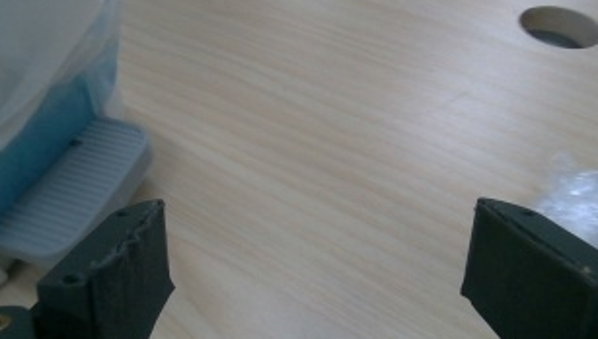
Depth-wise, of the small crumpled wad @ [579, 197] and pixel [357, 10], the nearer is the small crumpled wad @ [579, 197].
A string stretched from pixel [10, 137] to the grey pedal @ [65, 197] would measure 29 mm.
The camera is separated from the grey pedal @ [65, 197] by 159 mm.
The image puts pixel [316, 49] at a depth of 262 mm.
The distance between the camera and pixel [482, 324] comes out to 158 mm.
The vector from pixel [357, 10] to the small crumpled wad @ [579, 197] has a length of 181 mm.
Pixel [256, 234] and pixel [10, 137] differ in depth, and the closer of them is pixel [10, 137].
